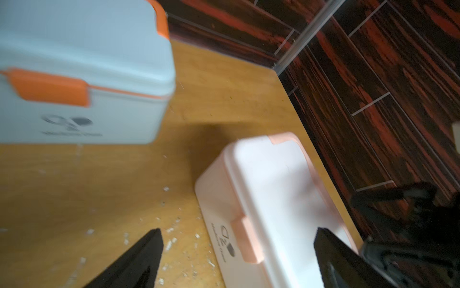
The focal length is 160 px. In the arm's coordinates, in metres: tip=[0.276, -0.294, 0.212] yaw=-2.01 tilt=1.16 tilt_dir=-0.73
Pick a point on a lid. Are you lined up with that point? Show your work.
Lid: at (101, 42)
Going straight down, the gripper lands at: (160, 253)
Offset right in the picture ≈ -0.125 m
Offset up in the picture ≈ 0.151 m
Picture right, in the arm's axes = (cos(yaw), sin(yaw)) = (cos(-2.01), sin(-2.01)) = (-0.425, -0.905)
Picture up, in the arm's axes = (-sin(yaw), cos(yaw)) = (0.905, -0.425)
Move = offset right × picture right + offset up × picture up = -0.125 × (-0.425, -0.905) + 0.151 × (0.905, -0.425) = (0.190, 0.049) m
Target = tip + move = (0.276, -0.294) + (0.190, 0.049) = (0.466, -0.245) m
Length of the move = √(0.190² + 0.049²) = 0.196 m
Lined up (within 0.02 m)? 0.196 ≥ 0.02, so no
